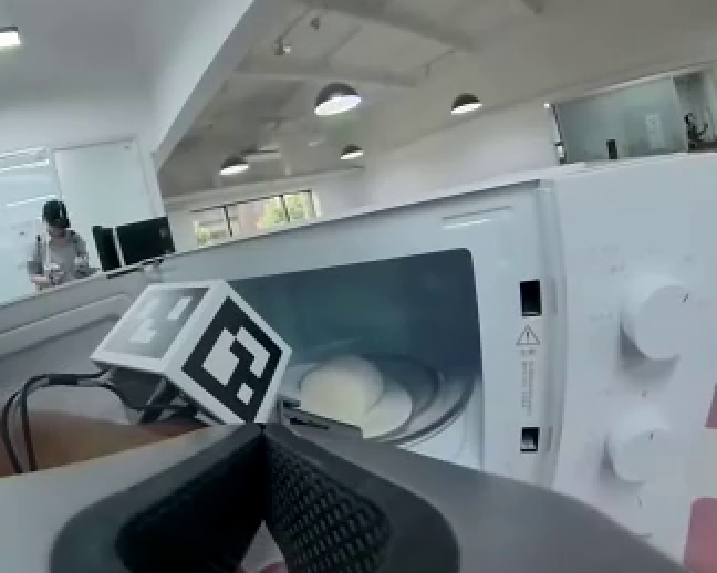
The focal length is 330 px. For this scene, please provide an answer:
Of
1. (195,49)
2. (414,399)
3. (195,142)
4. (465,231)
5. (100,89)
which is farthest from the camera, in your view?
(195,142)

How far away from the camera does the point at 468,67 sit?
4.84 meters

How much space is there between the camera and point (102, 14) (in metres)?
2.01

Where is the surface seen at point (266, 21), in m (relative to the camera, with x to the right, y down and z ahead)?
(-0.440, -1.500, 1.505)

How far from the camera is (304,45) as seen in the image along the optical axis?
3.53 meters

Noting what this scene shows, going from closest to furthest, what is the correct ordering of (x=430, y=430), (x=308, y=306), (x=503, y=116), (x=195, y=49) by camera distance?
(x=430, y=430) < (x=308, y=306) < (x=195, y=49) < (x=503, y=116)

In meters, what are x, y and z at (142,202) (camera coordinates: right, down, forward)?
(-2.276, -0.889, 3.002)

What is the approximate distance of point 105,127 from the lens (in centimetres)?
256.0

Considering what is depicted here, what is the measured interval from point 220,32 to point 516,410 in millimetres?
2299

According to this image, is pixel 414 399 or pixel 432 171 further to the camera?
pixel 432 171

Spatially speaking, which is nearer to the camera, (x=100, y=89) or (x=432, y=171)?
(x=100, y=89)

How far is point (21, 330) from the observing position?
185 mm

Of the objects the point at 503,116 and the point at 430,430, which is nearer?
the point at 430,430

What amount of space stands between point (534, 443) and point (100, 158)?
153.26 inches

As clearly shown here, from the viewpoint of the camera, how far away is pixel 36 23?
5.424ft

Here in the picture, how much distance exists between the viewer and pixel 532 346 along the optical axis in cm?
21.3

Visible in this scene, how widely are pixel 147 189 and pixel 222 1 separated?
2.27 metres

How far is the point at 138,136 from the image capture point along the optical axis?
2820 millimetres

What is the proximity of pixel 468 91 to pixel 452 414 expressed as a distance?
590.8cm

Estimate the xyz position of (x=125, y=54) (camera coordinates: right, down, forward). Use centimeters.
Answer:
(-239.9, -254.1, 251.5)

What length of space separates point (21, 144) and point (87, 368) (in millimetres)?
3723

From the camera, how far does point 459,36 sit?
4.42 metres

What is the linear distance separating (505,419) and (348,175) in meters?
5.89
